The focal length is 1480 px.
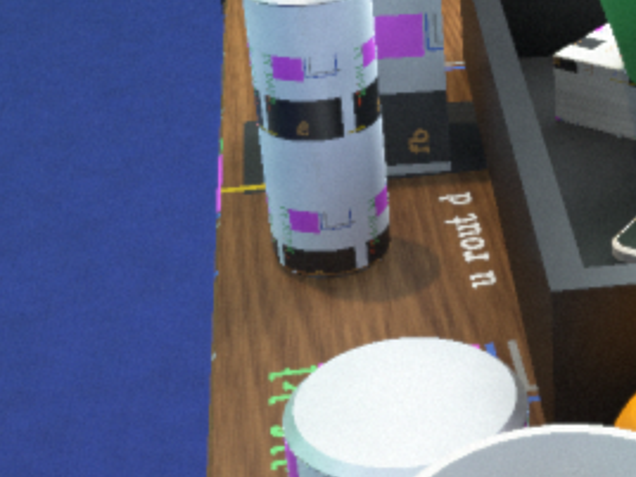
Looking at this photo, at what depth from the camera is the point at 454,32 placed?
920 millimetres

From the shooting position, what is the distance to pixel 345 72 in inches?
24.33

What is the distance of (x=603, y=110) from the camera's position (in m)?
0.758

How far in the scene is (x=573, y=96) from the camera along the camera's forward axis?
76.9 centimetres
